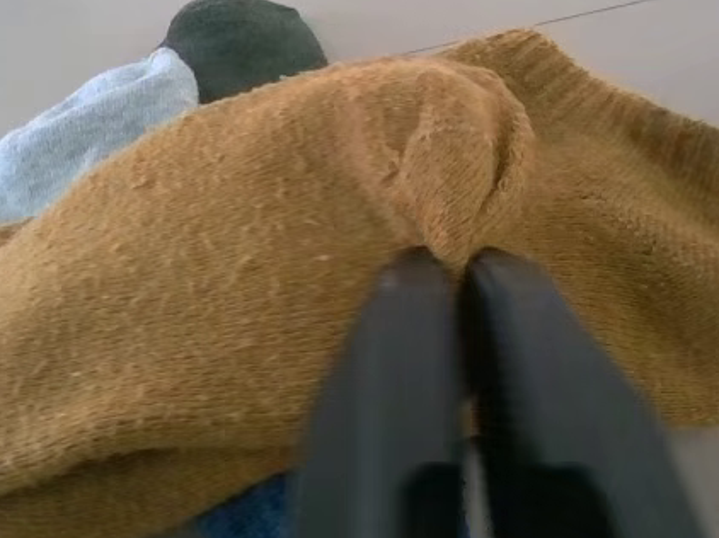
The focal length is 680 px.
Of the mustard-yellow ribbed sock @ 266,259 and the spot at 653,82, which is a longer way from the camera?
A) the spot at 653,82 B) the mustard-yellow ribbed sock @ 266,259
A
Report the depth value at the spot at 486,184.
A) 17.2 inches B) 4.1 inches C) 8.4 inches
B
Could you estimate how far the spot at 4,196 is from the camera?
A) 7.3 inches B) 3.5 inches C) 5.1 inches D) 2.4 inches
A
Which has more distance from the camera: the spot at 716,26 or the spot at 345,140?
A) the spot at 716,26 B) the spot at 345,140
A
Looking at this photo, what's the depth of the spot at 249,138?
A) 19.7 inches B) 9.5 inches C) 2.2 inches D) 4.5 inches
D
